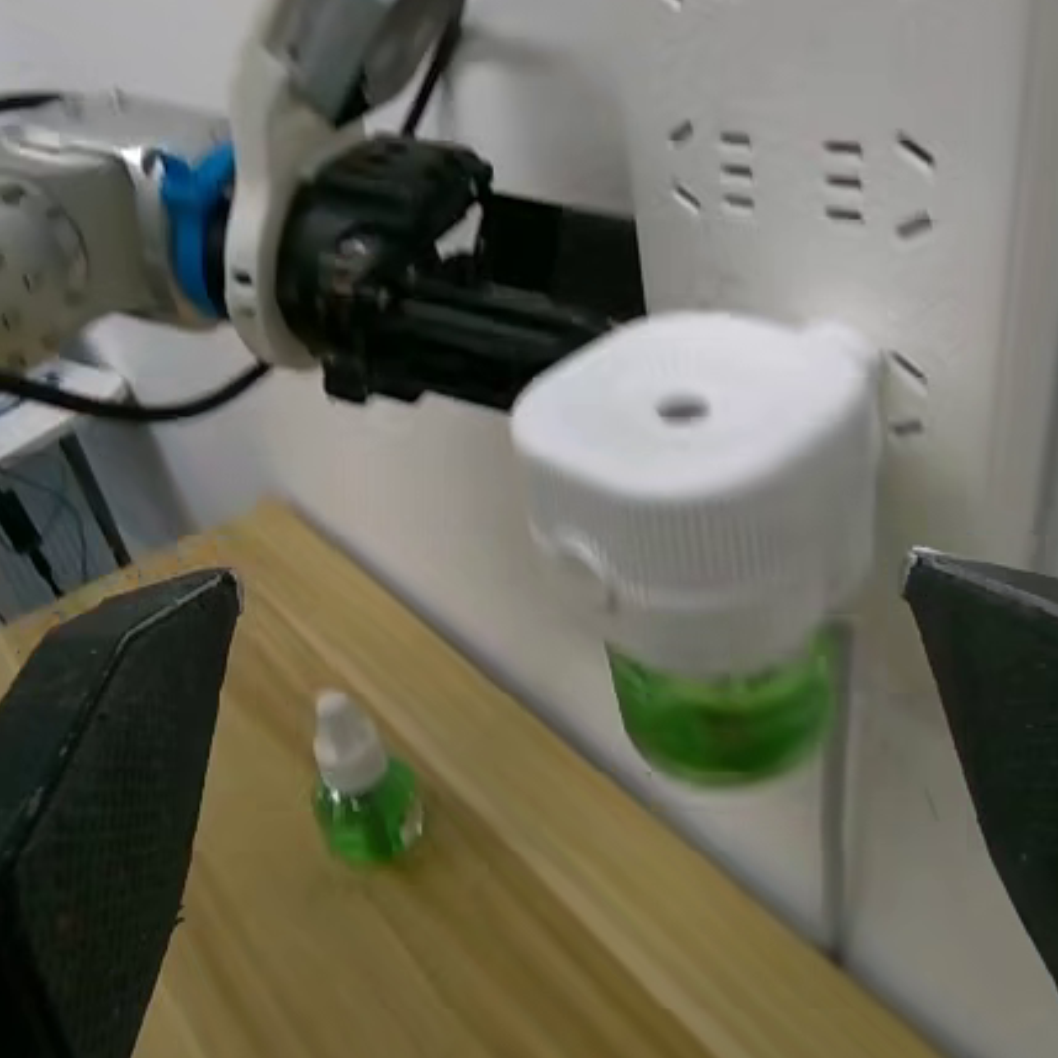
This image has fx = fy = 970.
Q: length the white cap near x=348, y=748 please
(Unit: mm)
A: 44
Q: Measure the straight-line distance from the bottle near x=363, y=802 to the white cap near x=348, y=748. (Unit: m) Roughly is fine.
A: 0.03
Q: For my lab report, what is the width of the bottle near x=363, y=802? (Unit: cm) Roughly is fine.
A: 4
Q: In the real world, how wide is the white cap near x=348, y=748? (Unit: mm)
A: 26
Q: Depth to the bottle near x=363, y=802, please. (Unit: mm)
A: 386
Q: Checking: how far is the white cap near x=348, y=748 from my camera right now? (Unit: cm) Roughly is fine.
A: 38
